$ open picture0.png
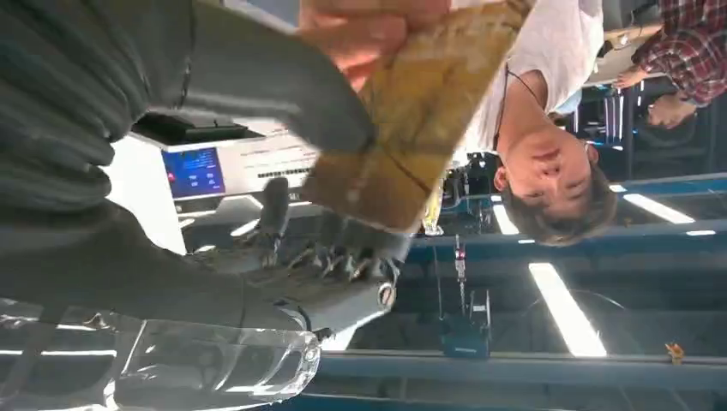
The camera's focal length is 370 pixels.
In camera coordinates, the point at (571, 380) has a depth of 7 ft.
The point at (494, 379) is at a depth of 7 ft.
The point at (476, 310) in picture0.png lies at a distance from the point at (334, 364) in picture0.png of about 3 ft.
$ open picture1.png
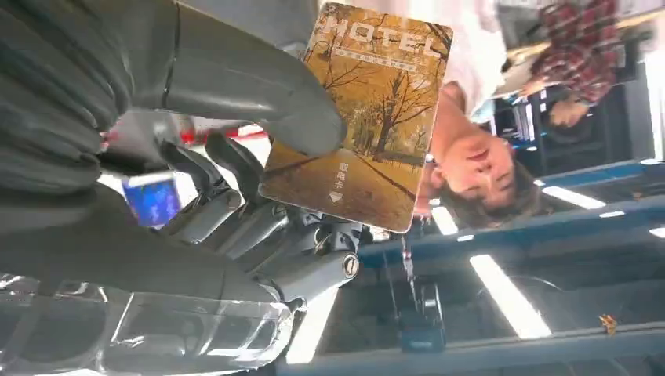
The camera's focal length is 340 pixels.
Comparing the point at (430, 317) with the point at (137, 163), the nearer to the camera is the point at (137, 163).
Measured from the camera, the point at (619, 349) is 7 ft away.
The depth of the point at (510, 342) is 7 ft.
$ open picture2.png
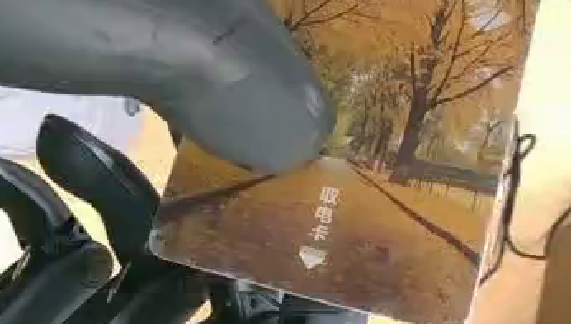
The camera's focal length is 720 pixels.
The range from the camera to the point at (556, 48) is 2 ft.
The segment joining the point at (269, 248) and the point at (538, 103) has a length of 2 ft.
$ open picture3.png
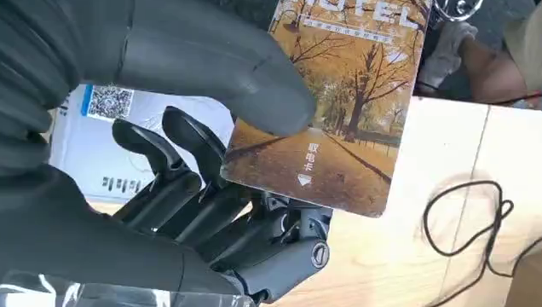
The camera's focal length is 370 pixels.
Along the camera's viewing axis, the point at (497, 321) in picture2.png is 2 ft out.
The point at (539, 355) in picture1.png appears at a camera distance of 7 ft.
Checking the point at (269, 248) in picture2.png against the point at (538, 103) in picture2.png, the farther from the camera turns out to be the point at (538, 103) in picture2.png.
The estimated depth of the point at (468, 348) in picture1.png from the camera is 7 ft.
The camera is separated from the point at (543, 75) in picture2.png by 2 ft.
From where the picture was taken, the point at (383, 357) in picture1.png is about 7 ft away.
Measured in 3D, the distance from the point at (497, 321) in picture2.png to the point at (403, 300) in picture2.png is 2 ft.
